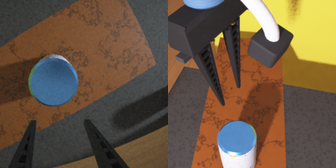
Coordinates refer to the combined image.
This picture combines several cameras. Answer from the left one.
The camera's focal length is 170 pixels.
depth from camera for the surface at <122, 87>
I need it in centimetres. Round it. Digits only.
38
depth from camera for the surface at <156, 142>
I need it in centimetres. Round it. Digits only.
156
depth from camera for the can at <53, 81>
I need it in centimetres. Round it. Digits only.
24
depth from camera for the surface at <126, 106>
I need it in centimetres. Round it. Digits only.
39
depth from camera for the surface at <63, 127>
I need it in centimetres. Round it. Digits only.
38
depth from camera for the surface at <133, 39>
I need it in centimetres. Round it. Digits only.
36
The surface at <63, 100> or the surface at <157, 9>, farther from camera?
surface at <157, 9>
